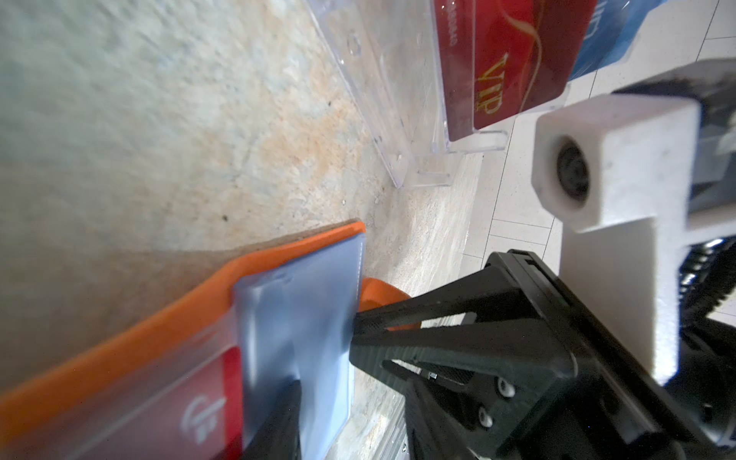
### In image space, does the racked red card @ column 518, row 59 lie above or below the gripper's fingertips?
Above

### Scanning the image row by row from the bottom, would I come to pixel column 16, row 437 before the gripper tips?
Yes

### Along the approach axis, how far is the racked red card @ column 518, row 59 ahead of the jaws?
About 6.4 cm

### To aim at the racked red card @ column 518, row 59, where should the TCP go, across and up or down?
6.9 cm to the right, 10.4 cm up

